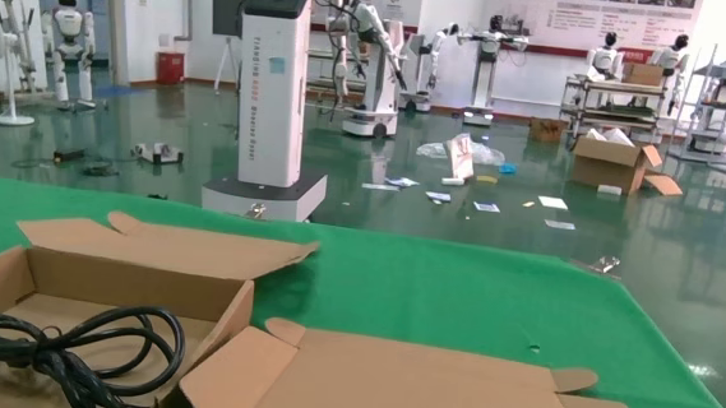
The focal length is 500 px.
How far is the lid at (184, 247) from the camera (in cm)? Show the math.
Physical size ~ 30.8 cm
Opposite edges: (20, 222), (291, 264)
Apparent size = sqrt((291 - 20)**2 + (264 - 222)**2) = 274 px
Depth = focal length * physical size / apparent size = 500 * 30.8 / 274 = 56.2 cm
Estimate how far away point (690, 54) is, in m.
6.11
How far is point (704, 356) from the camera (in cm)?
204.3
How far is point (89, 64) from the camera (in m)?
5.53
